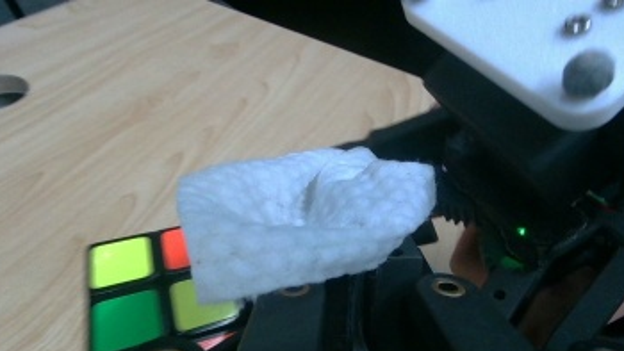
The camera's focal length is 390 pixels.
### Which side of the image centre is crowded by the multicoloured puzzle cube at 143,296, right or left?
left

### To wedge a folded napkin into the gap between the multicoloured puzzle cube at 143,296 and the crumpled white wipe at 303,218, which side of the crumpled white wipe at 303,218 should it go against, from the camera's view: left or right?
left

### Sorting the multicoloured puzzle cube at 143,296 and the crumpled white wipe at 303,218 by pixel row counted from the top, largest first, which ends up first in the list: the crumpled white wipe at 303,218 or the multicoloured puzzle cube at 143,296?
the multicoloured puzzle cube

